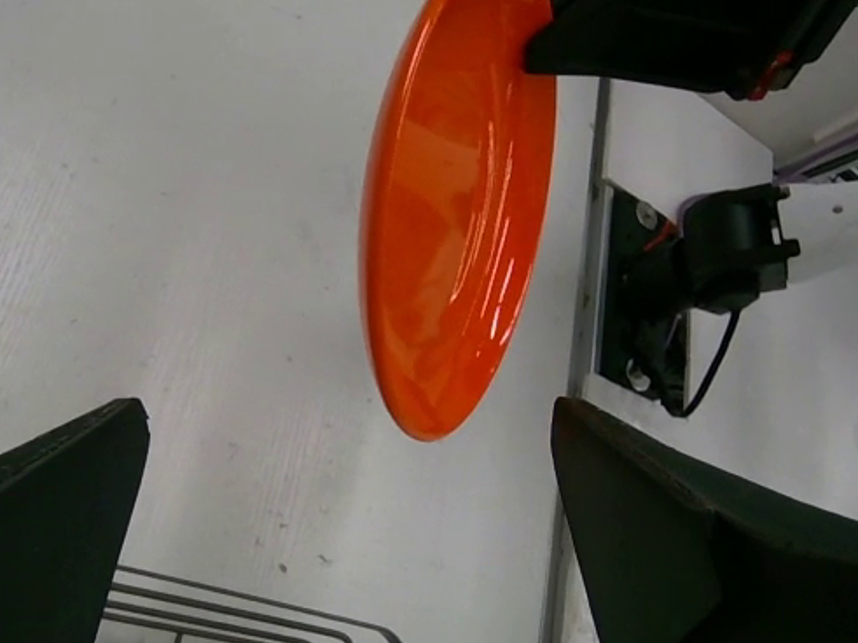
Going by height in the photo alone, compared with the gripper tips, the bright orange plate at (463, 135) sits higher.
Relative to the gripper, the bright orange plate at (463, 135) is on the right.
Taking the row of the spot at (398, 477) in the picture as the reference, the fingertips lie above it.
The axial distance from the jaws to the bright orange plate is 12.1 centimeters.
